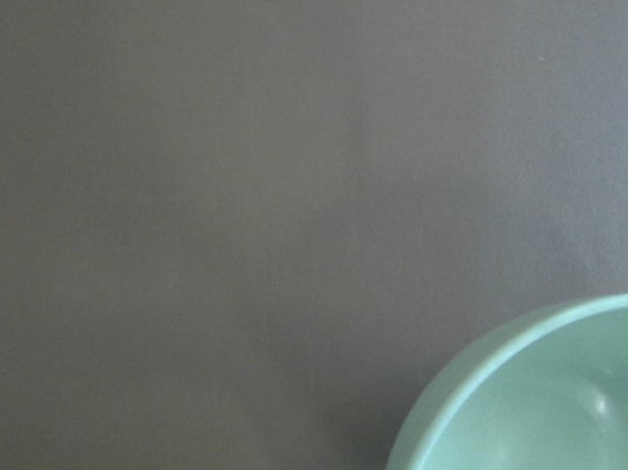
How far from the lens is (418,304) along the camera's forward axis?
0.669ft

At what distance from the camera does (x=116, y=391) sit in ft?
0.65

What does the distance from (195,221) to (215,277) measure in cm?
2.1

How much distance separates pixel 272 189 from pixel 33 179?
8.2 cm

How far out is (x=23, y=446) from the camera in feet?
0.65

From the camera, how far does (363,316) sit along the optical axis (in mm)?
203

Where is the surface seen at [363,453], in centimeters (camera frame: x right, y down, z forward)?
(1.8, 8.1, 20.4)

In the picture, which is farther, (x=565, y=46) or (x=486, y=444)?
(x=565, y=46)

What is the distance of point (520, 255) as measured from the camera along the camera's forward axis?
20.6 cm

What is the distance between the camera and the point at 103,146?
0.20 meters

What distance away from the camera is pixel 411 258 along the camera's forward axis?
0.20 metres

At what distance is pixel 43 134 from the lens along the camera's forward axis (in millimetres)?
196

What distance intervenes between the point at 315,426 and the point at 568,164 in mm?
137

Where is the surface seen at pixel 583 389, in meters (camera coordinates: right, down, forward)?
(0.092, 0.053, 0.184)

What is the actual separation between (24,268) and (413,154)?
0.14 metres

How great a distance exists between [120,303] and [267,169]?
7.0cm

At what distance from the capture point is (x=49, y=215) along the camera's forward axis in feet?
0.65

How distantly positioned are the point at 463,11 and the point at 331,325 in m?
0.13

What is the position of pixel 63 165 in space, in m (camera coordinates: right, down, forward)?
(-0.087, -0.024, 0.197)

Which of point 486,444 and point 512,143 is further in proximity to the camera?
point 512,143
